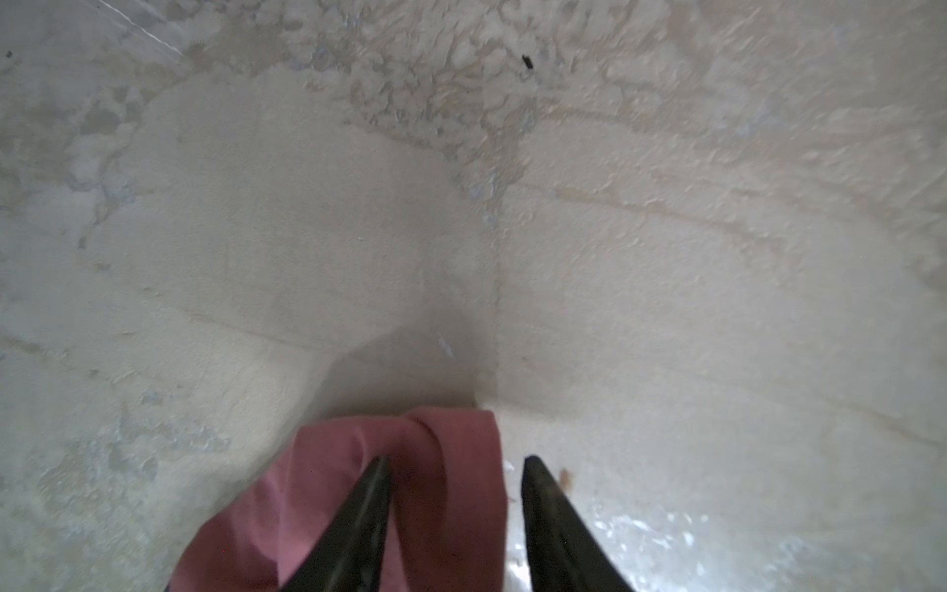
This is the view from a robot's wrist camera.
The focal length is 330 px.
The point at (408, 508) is 0.031 m above the floor.
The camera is 0.118 m above the floor.
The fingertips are 0.027 m off the floor.
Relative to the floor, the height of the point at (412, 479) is 0.028 m.
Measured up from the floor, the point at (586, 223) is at 0.000 m.
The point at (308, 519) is 0.031 m above the floor.
